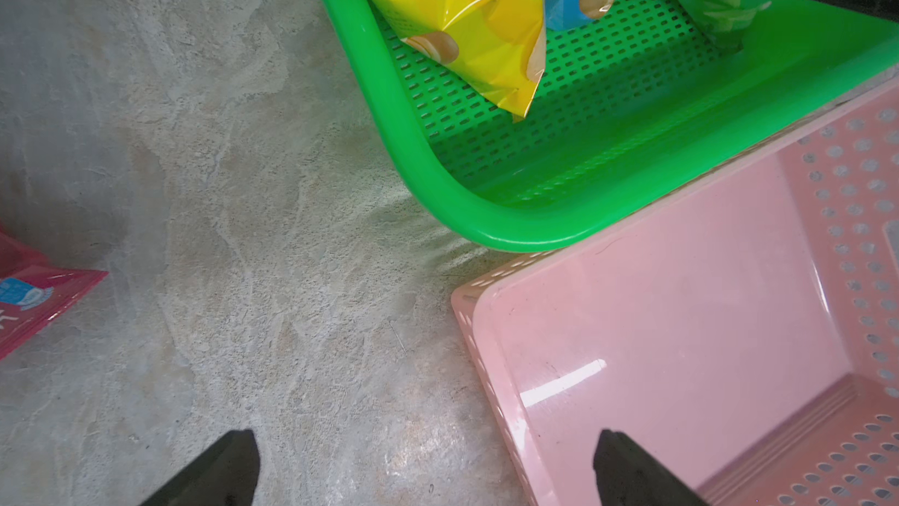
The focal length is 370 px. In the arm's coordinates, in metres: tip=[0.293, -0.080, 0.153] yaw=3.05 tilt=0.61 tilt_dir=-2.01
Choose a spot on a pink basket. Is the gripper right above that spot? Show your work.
Pink basket: at (731, 330)
Spot straight below the gripper: (379, 341)
Error right in the picture ≈ 0.277 m
Error up in the picture ≈ -0.005 m (measured in the arm's xy plane; from this camera angle, the point appears above the landing spot)
Picture right, in the arm's axes = (cos(yaw), sin(yaw)) = (cos(3.05), sin(3.05)) = (-0.996, 0.091)
Picture up, in the arm's axes = (-sin(yaw), cos(yaw)) = (-0.091, -0.996)
Move = error right * picture right + error up * picture up = 0.277 * (-0.996, 0.091) + (-0.005) * (-0.091, -0.996) = (-0.275, 0.030) m
Target = tip + move = (0.293, -0.080) + (-0.275, 0.030) = (0.018, -0.050) m
Distance to move = sqrt((-0.275)^2 + 0.030^2) = 0.277 m
Lined up (within 0.02 m)? 0.277 >= 0.02, so no
